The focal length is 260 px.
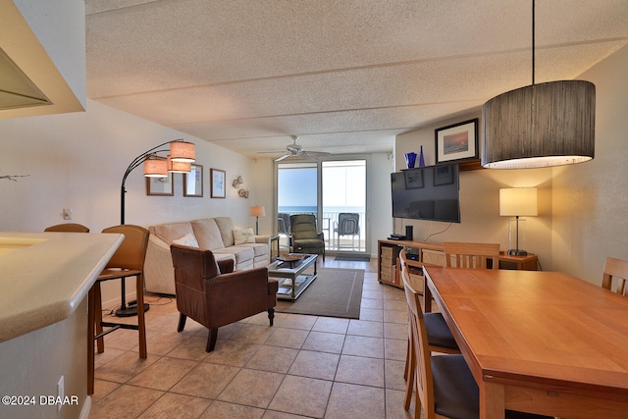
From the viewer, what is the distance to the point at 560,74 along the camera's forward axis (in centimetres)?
248

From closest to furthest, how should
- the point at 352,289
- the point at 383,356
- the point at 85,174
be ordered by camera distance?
1. the point at 383,356
2. the point at 85,174
3. the point at 352,289

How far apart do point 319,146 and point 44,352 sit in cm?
512

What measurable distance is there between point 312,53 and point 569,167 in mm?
2811

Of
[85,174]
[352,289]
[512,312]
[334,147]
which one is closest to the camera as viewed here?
[512,312]

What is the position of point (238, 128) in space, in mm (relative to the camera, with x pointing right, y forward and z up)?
(-1191, 4172, 1292)

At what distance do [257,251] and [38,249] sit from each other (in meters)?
3.82

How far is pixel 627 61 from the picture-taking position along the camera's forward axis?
2.00 metres

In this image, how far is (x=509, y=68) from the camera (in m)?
2.33

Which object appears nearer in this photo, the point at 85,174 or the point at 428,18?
the point at 428,18

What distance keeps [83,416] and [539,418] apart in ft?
6.45

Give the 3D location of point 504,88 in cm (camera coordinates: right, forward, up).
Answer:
(200, 276, 127)

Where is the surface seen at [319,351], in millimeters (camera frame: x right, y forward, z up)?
(46, 2250, -1217)

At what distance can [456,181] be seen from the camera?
129 inches

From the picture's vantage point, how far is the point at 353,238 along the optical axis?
6.70 meters

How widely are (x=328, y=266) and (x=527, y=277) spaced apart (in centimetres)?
374

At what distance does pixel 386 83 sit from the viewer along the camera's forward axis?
8.69ft

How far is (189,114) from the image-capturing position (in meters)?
3.51

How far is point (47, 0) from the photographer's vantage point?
1.16 metres

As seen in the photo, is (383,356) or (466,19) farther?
(383,356)

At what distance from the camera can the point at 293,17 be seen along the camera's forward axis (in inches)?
66.9

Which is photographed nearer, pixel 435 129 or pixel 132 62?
pixel 132 62

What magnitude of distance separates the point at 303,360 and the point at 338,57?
2.49 metres
